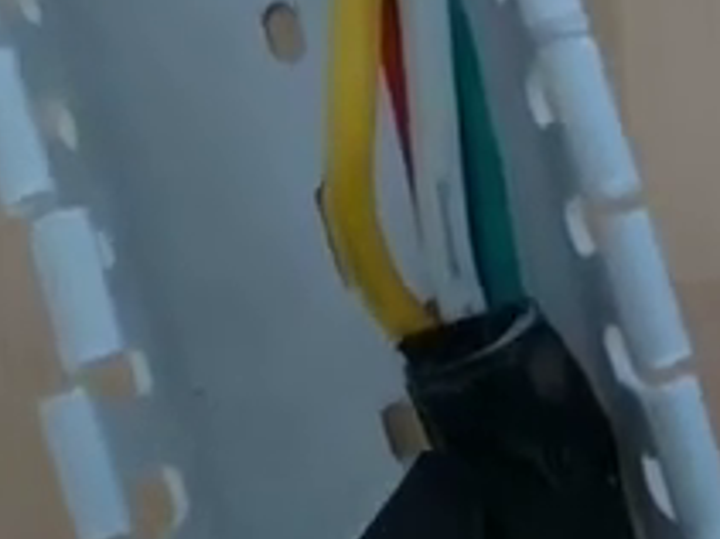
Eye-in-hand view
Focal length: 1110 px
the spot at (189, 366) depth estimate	13 cm
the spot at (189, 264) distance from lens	13 cm
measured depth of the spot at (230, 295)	13 cm
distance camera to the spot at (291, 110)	13 cm
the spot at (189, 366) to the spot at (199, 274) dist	1 cm
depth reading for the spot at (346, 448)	13 cm
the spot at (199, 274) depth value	13 cm
